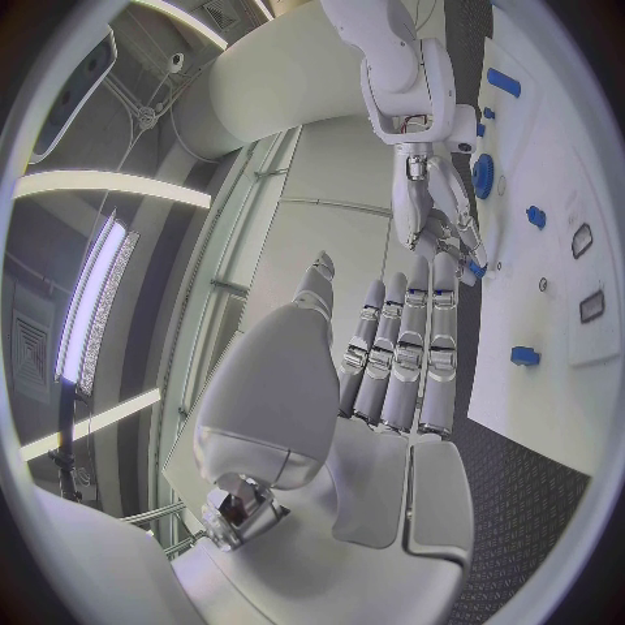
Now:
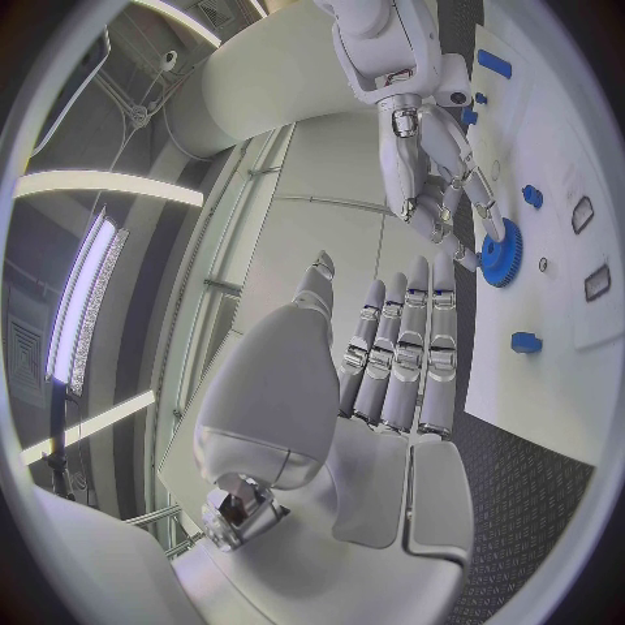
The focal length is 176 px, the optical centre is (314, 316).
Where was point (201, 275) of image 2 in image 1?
[207, 276]
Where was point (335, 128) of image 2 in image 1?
[341, 131]
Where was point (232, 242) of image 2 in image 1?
[238, 244]
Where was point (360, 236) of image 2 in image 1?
[365, 239]
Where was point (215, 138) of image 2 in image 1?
[222, 140]
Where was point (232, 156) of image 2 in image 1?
[239, 159]
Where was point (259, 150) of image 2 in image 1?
[266, 152]
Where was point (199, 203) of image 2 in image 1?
[206, 205]
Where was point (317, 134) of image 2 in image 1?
[323, 137]
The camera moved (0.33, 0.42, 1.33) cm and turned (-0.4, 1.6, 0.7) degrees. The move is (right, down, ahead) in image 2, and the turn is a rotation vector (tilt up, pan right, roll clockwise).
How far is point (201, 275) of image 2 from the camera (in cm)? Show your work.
Match in image 1: (207, 276)
Lens distortion: too large to triangulate
Depth ≈ 175.8 cm
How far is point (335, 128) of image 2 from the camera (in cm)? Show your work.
Match in image 1: (341, 131)
Lens distortion: too large to triangulate
Depth ≈ 124.1 cm
